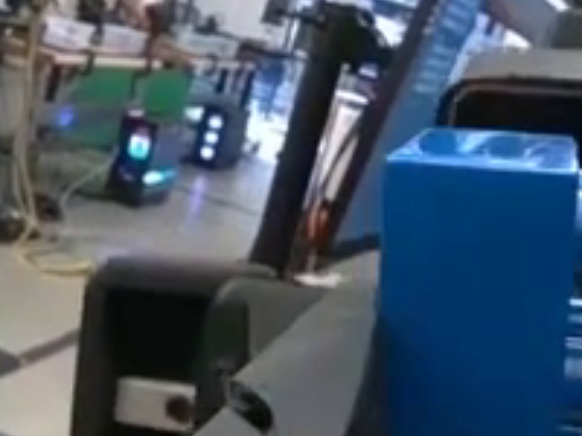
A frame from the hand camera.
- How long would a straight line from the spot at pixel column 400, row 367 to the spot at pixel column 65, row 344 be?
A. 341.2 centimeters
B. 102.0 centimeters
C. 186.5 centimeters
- A
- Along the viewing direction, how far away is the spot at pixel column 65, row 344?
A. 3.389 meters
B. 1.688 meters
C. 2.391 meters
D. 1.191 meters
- A
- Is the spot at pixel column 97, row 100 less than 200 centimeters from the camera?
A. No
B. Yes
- A
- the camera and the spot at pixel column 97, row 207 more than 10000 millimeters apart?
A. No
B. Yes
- A
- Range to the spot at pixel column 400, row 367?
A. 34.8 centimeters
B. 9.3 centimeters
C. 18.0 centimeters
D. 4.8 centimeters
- B
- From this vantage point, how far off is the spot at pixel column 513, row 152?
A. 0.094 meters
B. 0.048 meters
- A
